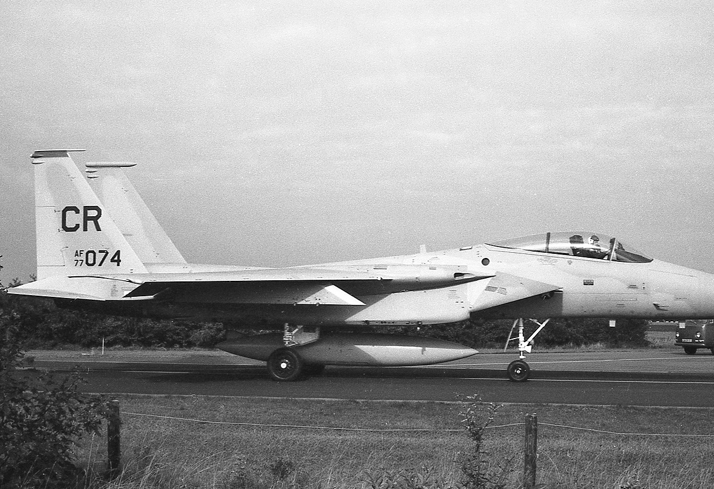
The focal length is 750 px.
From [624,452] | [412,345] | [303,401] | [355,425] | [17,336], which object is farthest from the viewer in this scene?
[412,345]

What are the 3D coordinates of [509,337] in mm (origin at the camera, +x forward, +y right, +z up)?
(17621, 3601, -2189)

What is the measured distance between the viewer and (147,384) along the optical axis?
16422 millimetres

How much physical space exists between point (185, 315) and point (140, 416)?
7337 mm

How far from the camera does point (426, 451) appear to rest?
28.3 feet

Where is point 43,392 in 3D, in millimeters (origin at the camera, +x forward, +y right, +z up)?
(6432, -2646, -1250)

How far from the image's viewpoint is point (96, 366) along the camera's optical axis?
2158 centimetres

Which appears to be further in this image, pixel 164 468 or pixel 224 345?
pixel 224 345

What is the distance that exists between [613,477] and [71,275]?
1448 cm

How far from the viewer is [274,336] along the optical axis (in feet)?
60.2

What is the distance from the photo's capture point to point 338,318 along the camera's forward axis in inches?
690

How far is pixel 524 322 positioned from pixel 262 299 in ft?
20.1

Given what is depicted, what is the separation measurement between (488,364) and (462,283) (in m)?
8.81

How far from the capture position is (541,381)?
16.7 meters

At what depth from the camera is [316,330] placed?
17.8m

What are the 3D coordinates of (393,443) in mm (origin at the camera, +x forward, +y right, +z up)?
(9180, 446, -2431)

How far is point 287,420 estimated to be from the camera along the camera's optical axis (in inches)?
443

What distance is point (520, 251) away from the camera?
56.8ft

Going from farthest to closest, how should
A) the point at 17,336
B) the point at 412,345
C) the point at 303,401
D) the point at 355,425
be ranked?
the point at 412,345
the point at 303,401
the point at 355,425
the point at 17,336

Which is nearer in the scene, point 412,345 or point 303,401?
point 303,401

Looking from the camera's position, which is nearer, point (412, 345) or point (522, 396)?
point (522, 396)

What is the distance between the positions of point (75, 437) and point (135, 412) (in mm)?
2429

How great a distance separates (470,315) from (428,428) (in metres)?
6.81
